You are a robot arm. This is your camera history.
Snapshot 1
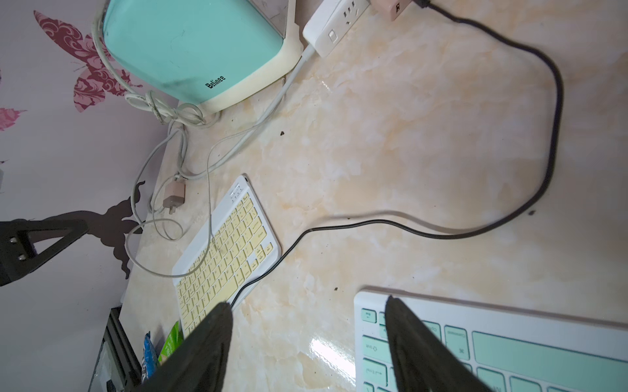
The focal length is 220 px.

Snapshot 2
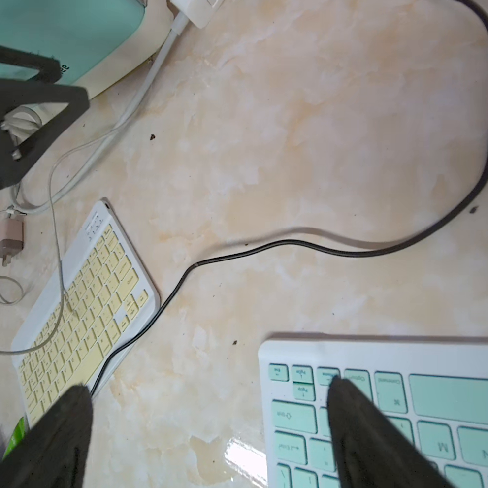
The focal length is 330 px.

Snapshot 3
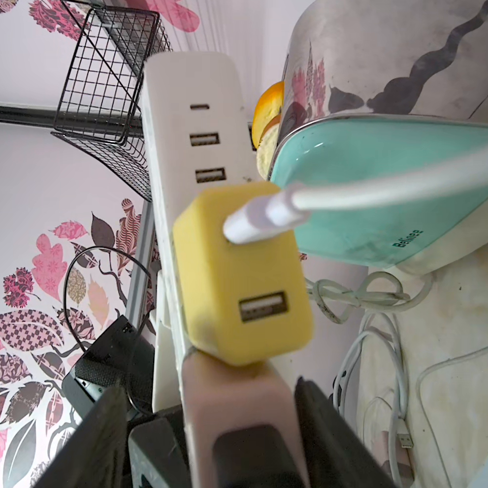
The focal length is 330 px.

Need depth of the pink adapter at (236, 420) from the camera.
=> 7.2 cm.
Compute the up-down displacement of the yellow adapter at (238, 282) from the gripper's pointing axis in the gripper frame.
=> 3.9 cm up.
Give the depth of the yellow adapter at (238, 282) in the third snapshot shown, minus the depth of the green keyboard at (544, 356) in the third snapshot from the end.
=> -6.2 cm.
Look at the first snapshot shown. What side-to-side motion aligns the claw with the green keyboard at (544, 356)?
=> 15.1 cm right.
